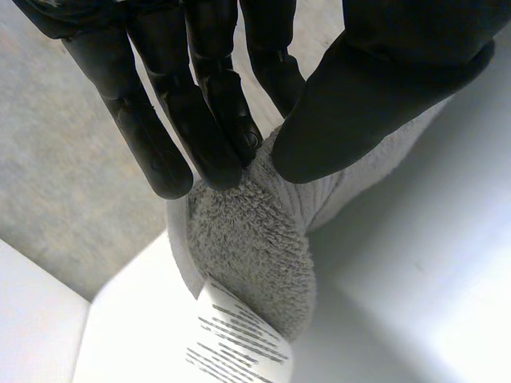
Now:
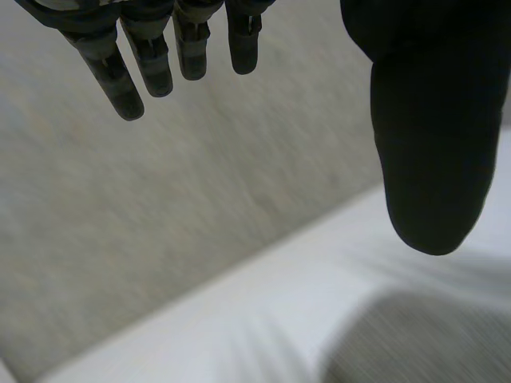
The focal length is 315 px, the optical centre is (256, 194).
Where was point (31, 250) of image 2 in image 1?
[68, 185]
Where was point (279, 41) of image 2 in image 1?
out of view
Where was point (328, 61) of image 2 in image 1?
out of view
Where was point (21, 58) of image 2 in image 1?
out of view
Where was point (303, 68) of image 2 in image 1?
out of view
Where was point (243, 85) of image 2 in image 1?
out of view
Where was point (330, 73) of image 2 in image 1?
out of view
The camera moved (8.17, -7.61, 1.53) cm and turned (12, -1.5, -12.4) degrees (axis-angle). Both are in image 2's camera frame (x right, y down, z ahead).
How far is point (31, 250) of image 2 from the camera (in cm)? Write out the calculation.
In image 1: (68, 185)
Lens distortion: small
Corrected for the turn = (68, 185) rotated by (-12, 1.5, 12.4) degrees = (78, 211)
Disparity in x = 78 − 31 = 47 px
Pixels from centre = 78 − 256 = -178 px
Depth = (focal length × move right − pixels from centre × move ahead) ÷ disparity = (315 × 8.17 − (-178) × 1.53) ÷ 47 = (2573.55 − (-272.34)) ÷ 47 = 2845.89 ÷ 47 = 60.6 cm
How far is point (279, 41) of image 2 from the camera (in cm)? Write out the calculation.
In image 1: out of view, so can't triangulate
Depth by eye ≈ 69.8 cm
